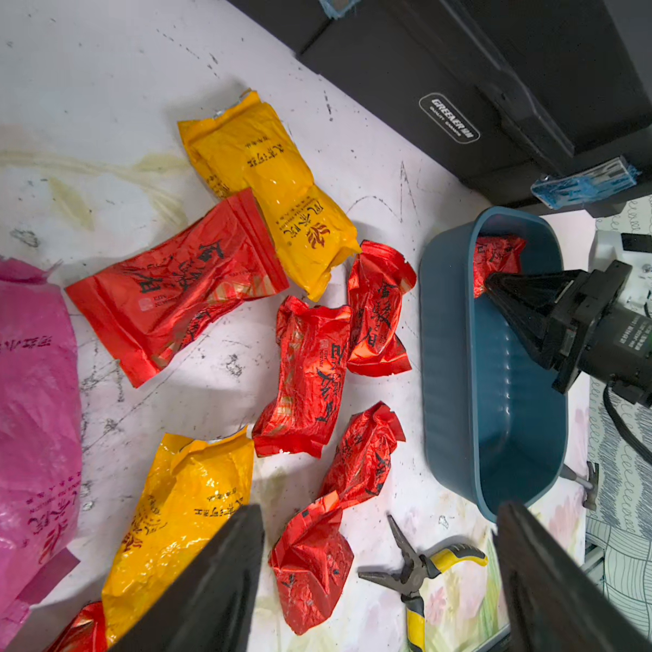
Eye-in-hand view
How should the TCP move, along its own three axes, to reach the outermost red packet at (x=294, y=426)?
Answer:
left 0.051 metres; down 0.065 metres; forward 0.105 metres
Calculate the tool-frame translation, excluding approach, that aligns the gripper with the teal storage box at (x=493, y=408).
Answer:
right 0.127 metres; down 0.181 metres
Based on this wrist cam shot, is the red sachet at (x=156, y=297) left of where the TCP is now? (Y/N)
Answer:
Y
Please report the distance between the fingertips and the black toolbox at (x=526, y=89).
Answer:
0.252 metres
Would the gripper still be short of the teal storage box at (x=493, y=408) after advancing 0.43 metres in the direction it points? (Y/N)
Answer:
N
